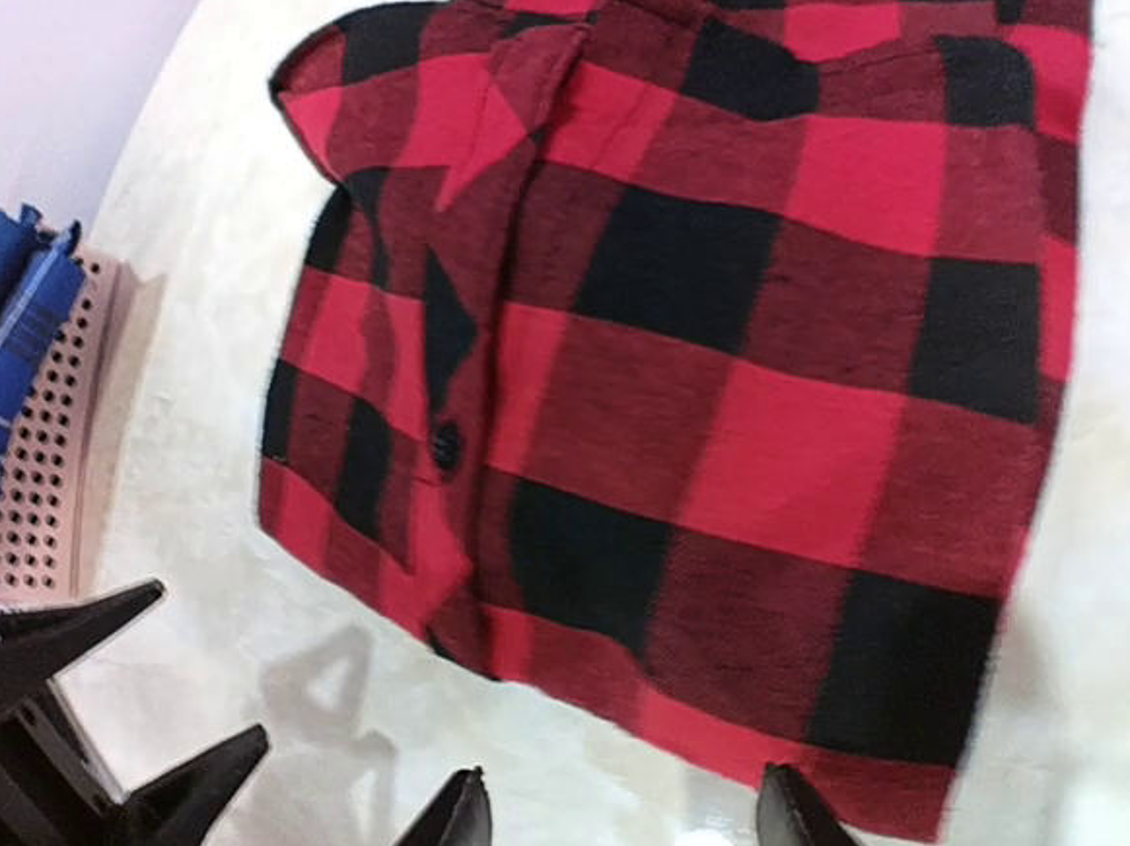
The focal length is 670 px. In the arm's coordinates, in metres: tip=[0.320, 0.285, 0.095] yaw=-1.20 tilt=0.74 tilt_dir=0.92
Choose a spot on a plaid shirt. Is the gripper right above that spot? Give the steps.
Plaid shirt: at (666, 393)
Going straight down, the gripper lands at: (723, 730)
Offset right in the picture ≈ -0.007 m
Offset up in the picture ≈ 0.076 m
Picture right, in the arm's axes = (cos(yaw), sin(yaw)) = (cos(-1.20), sin(-1.20)) = (0.362, -0.932)
Picture up, in the arm's axes = (-sin(yaw), cos(yaw)) = (0.932, 0.362)
Move = offset right × picture right + offset up × picture up = -0.007 × (0.362, -0.932) + 0.076 × (0.932, 0.362) = (0.068, 0.034) m
New position = tip + move = (0.320, 0.285) + (0.068, 0.034) = (0.388, 0.319) m
Length of the move = √(0.068² + 0.034²) = 0.076 m
Lined up (within 0.02 m)? 0.076 ≥ 0.02, so no
